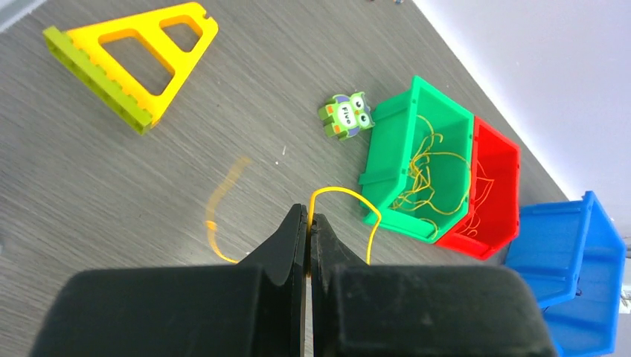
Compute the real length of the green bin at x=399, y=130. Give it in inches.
7.3 in
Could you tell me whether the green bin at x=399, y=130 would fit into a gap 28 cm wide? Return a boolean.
True
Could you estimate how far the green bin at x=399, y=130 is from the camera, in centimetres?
37.6 cm
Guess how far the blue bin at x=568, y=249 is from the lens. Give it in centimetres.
49.0 cm
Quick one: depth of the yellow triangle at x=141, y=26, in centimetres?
28.9 cm
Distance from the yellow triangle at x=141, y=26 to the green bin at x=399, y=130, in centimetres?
28.4 cm
